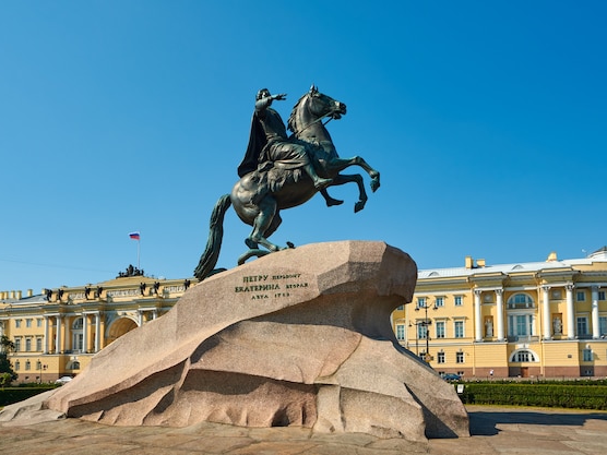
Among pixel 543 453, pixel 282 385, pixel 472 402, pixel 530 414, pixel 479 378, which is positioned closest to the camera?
pixel 543 453

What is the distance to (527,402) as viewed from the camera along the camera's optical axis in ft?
61.9

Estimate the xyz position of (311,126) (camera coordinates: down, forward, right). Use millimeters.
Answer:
(-2137, 13382, 172)

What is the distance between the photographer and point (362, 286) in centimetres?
1105

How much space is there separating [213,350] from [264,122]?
5.14 m

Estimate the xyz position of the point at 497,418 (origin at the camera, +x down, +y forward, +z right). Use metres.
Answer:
(4.00, 13.26, 4.06)

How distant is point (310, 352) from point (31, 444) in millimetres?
4492

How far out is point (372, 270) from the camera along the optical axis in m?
11.1

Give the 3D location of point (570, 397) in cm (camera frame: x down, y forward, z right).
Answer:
(485, 1802, 760)

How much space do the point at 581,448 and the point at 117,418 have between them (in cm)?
758

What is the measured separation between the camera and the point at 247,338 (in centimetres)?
1121

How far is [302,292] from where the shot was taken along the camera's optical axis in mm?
11165

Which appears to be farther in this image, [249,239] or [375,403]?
[249,239]

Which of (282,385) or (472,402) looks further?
(472,402)

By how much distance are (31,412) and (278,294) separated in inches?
205

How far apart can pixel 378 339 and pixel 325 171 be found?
357cm

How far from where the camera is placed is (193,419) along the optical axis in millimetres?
10718

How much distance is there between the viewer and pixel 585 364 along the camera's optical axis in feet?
218

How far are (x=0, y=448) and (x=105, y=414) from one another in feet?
8.42

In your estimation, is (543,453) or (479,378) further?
(479,378)

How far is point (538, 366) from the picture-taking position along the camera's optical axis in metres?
68.5

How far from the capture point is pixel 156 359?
11509 mm

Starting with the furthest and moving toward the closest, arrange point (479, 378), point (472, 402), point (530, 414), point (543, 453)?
point (479, 378) > point (472, 402) > point (530, 414) > point (543, 453)
